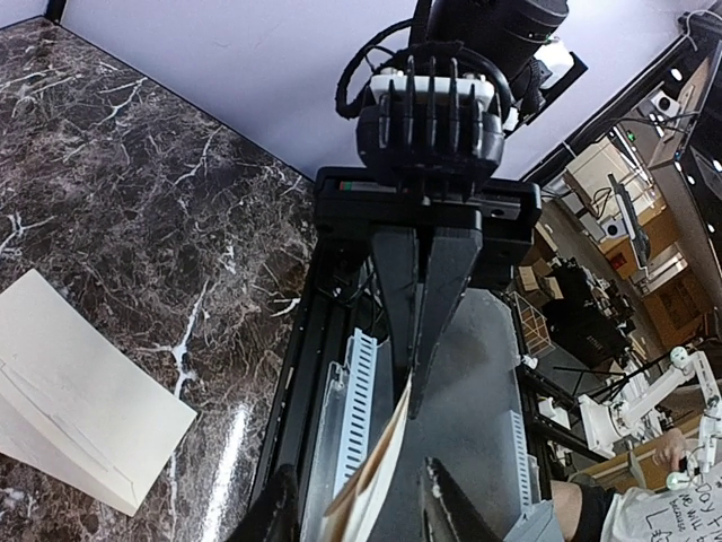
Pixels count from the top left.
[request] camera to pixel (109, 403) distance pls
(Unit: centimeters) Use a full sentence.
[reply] Measured from the camera, pixel (109, 403) is 27.9 cm away.
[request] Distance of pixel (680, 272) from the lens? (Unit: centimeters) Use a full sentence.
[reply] In this image, the depth of pixel (680, 272) is roughly 368.7 cm.
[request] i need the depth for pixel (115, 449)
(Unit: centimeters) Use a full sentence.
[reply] The camera is separated from pixel (115, 449) by 26.0 cm.
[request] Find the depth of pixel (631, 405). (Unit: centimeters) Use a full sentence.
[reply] From the lens, pixel (631, 405) is about 73.0 cm away.
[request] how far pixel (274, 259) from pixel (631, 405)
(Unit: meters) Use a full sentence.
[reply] A string stretched from pixel (274, 259) to pixel (631, 405) would measure 0.878 m.
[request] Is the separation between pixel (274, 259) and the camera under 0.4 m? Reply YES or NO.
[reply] NO.
